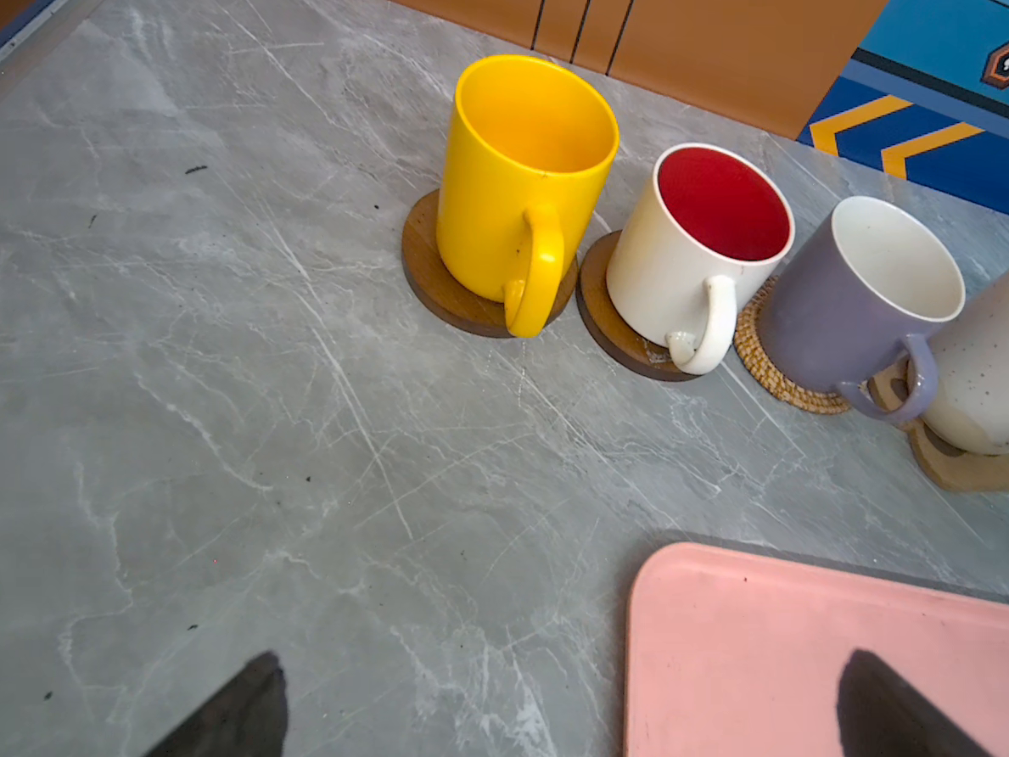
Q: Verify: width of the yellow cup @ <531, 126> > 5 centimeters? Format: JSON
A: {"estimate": true}
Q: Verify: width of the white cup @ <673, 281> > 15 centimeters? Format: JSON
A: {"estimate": false}
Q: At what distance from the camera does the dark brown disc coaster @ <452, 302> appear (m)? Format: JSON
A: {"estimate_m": 0.325}
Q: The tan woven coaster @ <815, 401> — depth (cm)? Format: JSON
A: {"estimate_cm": 37.5}
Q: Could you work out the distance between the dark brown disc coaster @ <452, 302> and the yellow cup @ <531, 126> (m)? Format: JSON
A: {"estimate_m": 0.101}
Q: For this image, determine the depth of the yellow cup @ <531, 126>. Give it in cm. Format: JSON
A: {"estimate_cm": 31.3}
